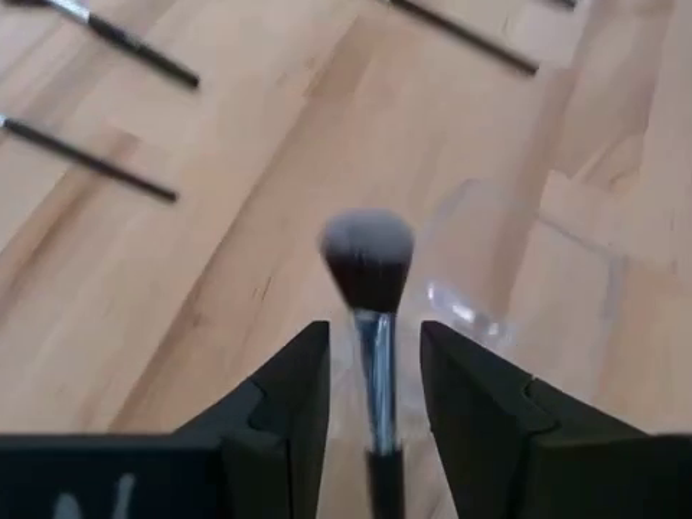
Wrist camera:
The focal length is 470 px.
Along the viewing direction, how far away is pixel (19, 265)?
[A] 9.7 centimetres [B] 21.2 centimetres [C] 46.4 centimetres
B
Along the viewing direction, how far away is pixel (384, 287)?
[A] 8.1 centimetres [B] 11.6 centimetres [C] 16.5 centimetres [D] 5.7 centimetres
C
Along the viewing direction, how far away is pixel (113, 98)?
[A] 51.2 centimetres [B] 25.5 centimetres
B
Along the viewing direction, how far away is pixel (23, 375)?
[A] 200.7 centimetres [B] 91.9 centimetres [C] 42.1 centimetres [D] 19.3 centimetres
D
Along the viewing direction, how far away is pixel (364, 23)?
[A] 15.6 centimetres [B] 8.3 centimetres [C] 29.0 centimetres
C
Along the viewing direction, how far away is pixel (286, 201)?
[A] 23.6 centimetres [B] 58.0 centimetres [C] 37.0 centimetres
A
